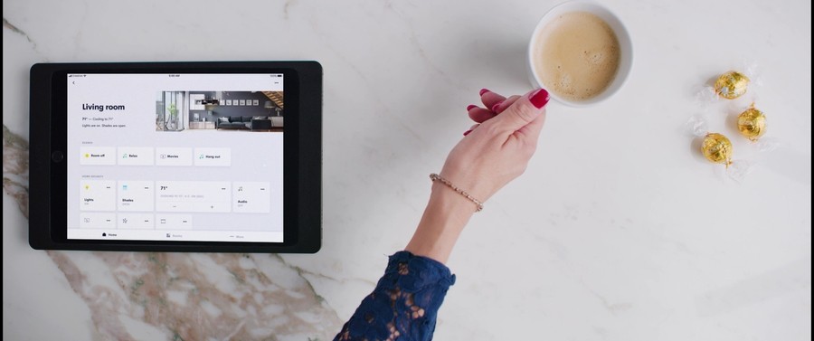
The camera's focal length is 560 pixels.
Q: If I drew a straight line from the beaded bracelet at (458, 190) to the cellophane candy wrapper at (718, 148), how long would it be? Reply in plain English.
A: Straight-line distance, the beaded bracelet at (458, 190) to the cellophane candy wrapper at (718, 148): 10.0 in.
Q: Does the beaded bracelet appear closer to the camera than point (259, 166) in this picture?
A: Yes.
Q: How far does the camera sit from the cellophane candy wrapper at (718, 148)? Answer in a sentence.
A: The cellophane candy wrapper at (718, 148) has a depth from the camera of 20.3 in.
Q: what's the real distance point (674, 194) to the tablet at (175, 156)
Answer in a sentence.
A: Between point (674, 194) and the tablet at (175, 156), the distance is 18.8 in.
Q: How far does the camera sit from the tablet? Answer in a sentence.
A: The depth of the tablet is 20.9 in.
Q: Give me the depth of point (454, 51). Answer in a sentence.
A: The camera sees point (454, 51) at a depth of 21.4 in.
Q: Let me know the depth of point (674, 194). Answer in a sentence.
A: The depth of point (674, 194) is 21.3 in.
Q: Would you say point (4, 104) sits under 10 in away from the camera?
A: No.
